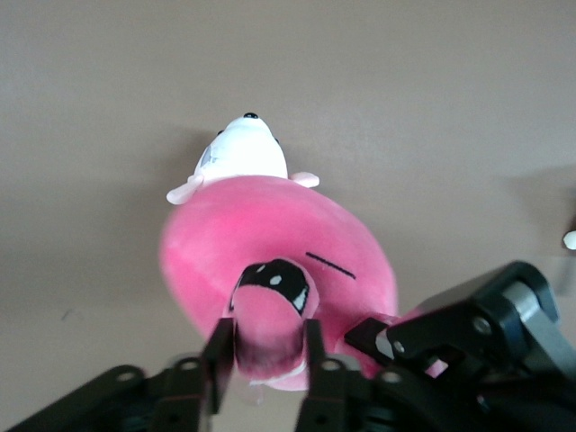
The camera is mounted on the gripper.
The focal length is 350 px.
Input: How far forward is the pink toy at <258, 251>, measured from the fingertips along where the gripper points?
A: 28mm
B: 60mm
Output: A
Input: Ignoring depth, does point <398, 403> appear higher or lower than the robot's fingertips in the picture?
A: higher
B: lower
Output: B
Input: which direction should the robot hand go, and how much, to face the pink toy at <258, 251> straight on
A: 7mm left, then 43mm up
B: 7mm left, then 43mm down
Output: A
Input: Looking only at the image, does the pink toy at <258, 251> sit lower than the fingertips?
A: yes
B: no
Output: B
